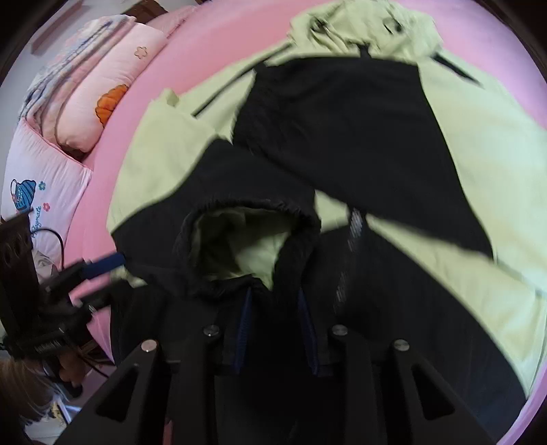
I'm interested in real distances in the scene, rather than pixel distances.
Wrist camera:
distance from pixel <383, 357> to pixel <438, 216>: 10.2 cm
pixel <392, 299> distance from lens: 11.5 cm
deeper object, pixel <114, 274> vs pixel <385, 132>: pixel <114, 274>
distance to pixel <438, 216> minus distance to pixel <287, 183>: -4.6 cm
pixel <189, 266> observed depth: 11.9 cm
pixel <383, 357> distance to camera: 6.4 cm
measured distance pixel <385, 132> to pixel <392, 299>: 12.2 cm
